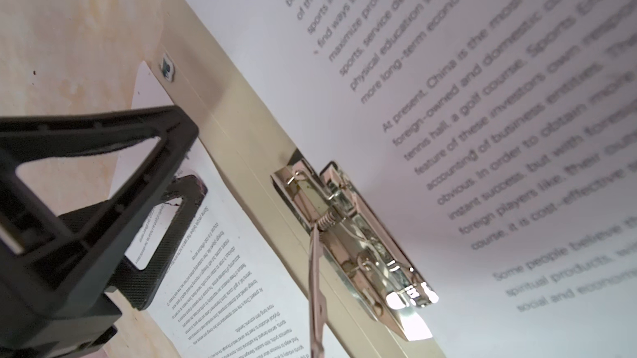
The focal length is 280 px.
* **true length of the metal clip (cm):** 10.2
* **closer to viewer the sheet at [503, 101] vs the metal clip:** sheet
